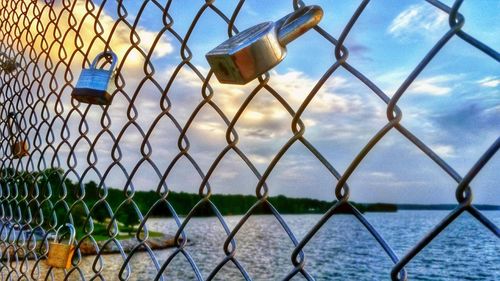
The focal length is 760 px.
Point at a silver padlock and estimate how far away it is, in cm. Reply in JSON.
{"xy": [260, 46], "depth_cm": 43.0}
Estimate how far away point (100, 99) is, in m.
0.623
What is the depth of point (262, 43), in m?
0.430
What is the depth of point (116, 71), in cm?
62.2
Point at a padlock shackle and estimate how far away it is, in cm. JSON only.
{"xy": [298, 23], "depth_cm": 43.5}
